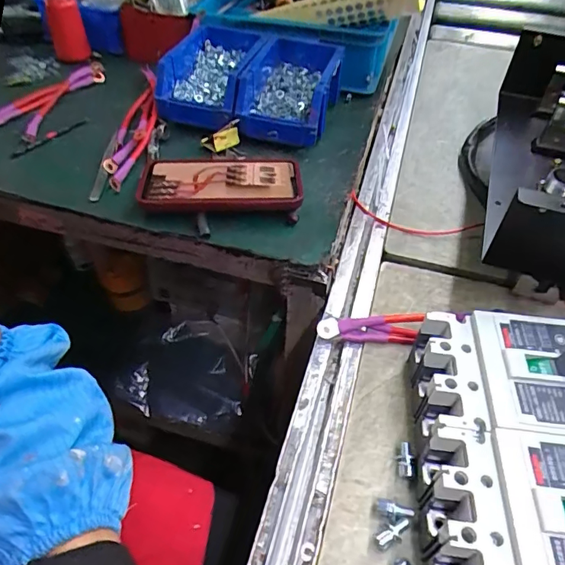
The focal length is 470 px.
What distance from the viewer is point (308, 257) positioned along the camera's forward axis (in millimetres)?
432

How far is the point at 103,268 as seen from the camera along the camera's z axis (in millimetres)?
880

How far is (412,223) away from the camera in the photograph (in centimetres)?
51.0

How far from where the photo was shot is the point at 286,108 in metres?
0.581

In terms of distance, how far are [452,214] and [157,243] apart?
322mm

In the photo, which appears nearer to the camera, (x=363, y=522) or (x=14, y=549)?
(x=14, y=549)

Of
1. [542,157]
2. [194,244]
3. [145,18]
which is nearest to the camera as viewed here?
[194,244]

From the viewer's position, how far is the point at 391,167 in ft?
1.854

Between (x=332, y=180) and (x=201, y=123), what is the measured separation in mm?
182

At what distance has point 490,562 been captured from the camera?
245 mm

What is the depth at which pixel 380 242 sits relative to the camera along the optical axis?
0.494 metres

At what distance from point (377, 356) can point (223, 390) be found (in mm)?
447

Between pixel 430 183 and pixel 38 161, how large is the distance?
44.6 cm

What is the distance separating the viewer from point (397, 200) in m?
0.537

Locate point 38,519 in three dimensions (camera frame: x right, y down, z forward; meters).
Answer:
(-0.138, 0.134, 0.267)

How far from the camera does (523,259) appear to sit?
1.240 feet

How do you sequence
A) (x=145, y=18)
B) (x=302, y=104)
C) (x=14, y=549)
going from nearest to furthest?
(x=14, y=549), (x=302, y=104), (x=145, y=18)

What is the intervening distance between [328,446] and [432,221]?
0.923 ft

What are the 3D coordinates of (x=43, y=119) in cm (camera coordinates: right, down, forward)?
(-28.7, -19.6, 56.8)

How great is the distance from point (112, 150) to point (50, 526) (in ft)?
1.281

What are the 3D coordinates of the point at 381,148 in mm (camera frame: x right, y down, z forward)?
(125, -169, 597)

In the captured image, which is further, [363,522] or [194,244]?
[194,244]

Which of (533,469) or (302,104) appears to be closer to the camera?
(533,469)
